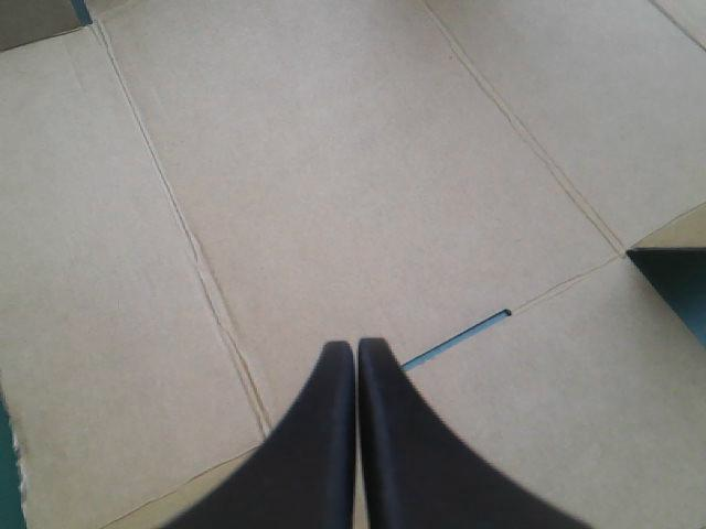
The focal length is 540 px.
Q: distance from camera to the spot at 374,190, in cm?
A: 29.5 cm.
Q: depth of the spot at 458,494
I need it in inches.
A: 2.5 in.
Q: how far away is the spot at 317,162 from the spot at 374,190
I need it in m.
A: 0.037 m.
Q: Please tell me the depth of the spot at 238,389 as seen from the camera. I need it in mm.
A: 255 mm.
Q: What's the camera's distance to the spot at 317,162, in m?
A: 0.306 m.
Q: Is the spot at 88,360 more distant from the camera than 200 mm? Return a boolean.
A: True
